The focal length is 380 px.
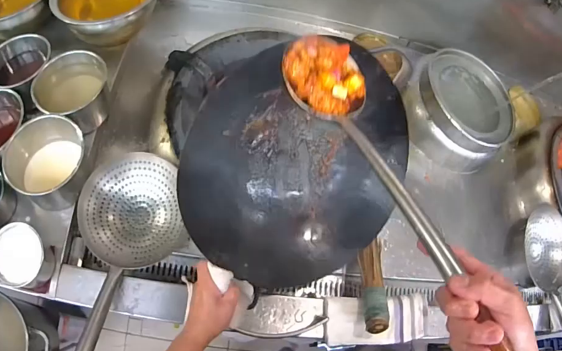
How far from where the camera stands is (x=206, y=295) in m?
0.550

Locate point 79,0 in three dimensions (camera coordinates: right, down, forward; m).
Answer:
(-0.527, -0.481, 0.831)

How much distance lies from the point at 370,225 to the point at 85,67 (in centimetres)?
71.9

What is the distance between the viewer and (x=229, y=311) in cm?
55.2

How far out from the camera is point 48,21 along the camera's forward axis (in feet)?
2.722

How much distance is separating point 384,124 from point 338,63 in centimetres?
21.5

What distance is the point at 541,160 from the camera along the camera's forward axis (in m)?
1.041

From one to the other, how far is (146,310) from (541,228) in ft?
3.644

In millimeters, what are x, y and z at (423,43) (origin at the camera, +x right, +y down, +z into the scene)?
(505, -462, 1203)

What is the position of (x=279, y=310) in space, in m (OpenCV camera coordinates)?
(-0.001, 0.266, 0.710)

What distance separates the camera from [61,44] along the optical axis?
87.1 centimetres

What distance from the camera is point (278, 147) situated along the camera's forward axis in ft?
2.353

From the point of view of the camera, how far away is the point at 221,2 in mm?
1085

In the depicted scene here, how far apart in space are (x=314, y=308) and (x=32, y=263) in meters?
0.550

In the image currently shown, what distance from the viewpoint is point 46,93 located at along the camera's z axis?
710mm

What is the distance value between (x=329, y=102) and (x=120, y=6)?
736 millimetres

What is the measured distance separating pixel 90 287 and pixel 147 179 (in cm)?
26.0

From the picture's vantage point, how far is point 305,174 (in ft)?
2.464
